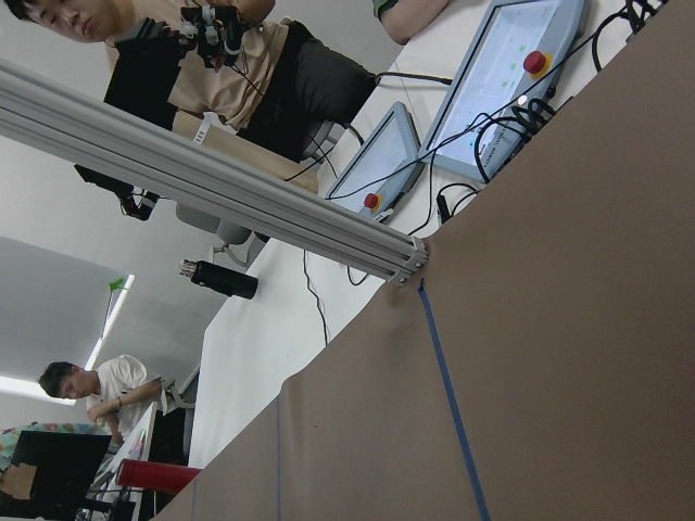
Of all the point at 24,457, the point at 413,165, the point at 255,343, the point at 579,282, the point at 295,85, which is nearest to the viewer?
the point at 579,282

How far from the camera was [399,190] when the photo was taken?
36.43 inches

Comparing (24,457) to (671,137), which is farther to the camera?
(24,457)

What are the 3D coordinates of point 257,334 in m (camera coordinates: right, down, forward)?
(-0.250, 0.209, 1.380)

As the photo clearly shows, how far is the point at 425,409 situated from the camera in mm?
562

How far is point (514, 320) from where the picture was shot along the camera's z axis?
19.47 inches

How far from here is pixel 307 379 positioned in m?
0.821

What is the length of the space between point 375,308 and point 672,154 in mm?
411

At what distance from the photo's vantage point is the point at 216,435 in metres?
1.396

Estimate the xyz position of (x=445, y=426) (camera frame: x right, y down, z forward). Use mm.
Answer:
(102, 176, 528)

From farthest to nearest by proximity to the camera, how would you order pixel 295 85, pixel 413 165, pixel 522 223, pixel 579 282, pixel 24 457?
1. pixel 24 457
2. pixel 295 85
3. pixel 413 165
4. pixel 522 223
5. pixel 579 282

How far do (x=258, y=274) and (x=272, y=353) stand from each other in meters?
0.348

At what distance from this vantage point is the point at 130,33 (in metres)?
1.039

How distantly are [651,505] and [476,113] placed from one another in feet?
1.970

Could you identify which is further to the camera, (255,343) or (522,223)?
(255,343)

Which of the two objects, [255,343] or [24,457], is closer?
[255,343]

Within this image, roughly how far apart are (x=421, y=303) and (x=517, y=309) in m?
0.153

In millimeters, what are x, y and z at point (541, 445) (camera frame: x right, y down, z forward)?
(163, 158, 426)

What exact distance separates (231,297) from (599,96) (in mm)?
1397

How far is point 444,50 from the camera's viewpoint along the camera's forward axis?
1.002m

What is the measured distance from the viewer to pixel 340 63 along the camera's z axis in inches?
55.74

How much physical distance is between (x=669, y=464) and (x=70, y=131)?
55.3 cm

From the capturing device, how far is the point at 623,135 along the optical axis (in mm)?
455
